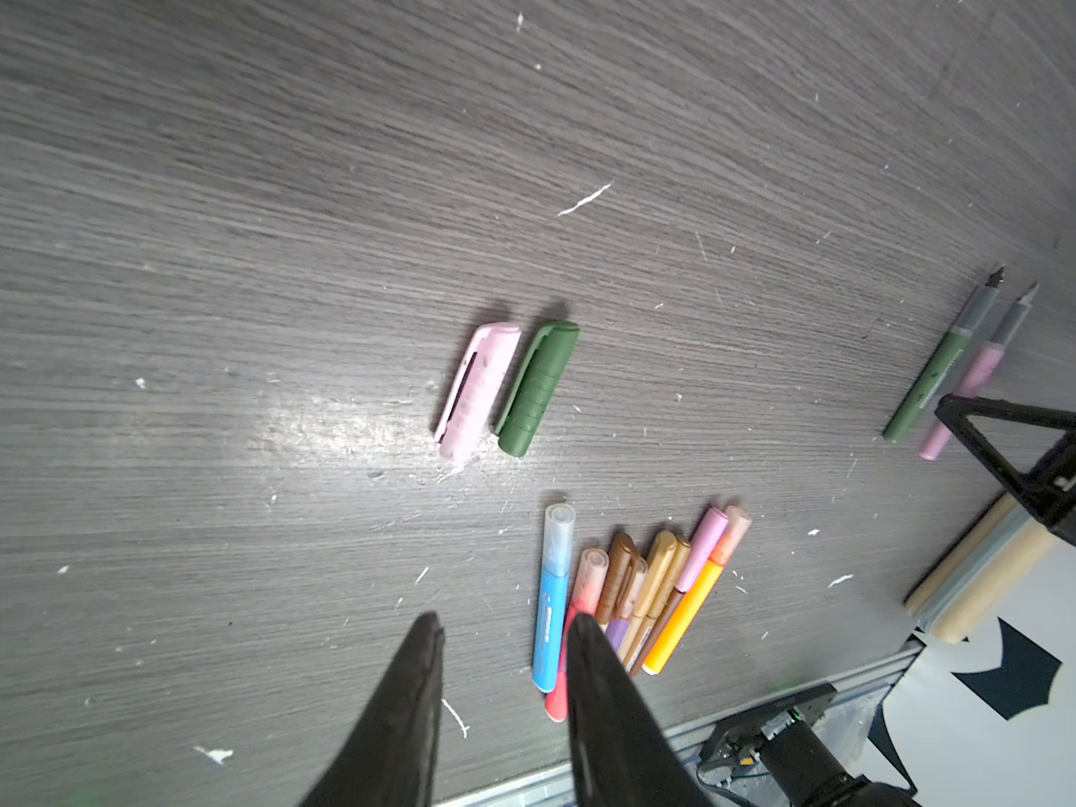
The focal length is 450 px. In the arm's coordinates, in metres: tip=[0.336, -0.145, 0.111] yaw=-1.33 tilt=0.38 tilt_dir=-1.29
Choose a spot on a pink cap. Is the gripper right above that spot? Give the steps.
Pink cap: pixel (477, 391)
Spot straight below the gripper: (400, 413)
Offset right in the image ≈ 0.028 m
Offset up in the image ≈ 0.009 m
Image right, in the arm's axes = (cos(yaw), sin(yaw)) = (cos(-1.33), sin(-1.33)) = (0.238, -0.971)
Image up, in the arm's axes = (-sin(yaw), cos(yaw)) = (0.971, 0.238)
Move = offset right * image right + offset up * image up = 0.028 * (0.238, -0.971) + 0.009 * (0.971, 0.238) = (0.015, -0.025) m
New position = tip + move = (0.336, -0.145) + (0.015, -0.025) = (0.351, -0.170) m
Length of the move = sqrt(0.015^2 + (-0.025)^2) = 0.029 m
Lined up (within 0.02 m)? 0.029 >= 0.02, so no
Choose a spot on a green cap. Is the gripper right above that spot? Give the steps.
Green cap: pixel (536, 387)
Spot straight below the gripper: (400, 413)
Offset right in the image ≈ 0.054 m
Offset up in the image ≈ 0.005 m
Image right, in the arm's axes = (cos(yaw), sin(yaw)) = (cos(-1.33), sin(-1.33)) = (0.238, -0.971)
Image up, in the arm's axes = (-sin(yaw), cos(yaw)) = (0.971, 0.238)
Move = offset right * image right + offset up * image up = 0.054 * (0.238, -0.971) + 0.005 * (0.971, 0.238) = (0.018, -0.051) m
New position = tip + move = (0.336, -0.145) + (0.018, -0.051) = (0.354, -0.196) m
Length of the move = sqrt(0.018^2 + (-0.051)^2) = 0.054 m
Lined up (within 0.02 m)? 0.054 >= 0.02, so no
